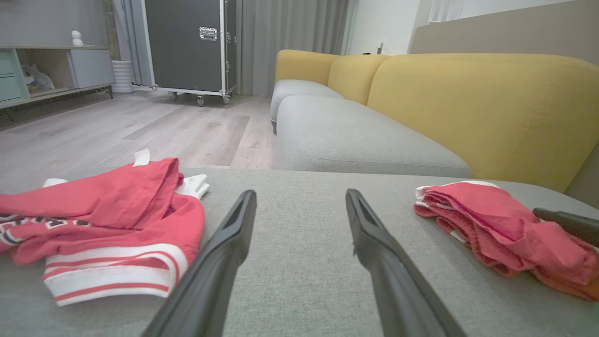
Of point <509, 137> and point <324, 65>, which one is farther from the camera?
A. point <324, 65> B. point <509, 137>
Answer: A.
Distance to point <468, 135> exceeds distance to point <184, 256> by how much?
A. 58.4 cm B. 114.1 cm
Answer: A.
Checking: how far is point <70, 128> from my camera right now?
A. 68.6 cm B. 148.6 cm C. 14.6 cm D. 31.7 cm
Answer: B.
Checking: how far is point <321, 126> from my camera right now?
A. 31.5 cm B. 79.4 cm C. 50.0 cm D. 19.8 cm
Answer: B.
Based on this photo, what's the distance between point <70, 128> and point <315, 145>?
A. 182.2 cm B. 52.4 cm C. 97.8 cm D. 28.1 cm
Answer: A.
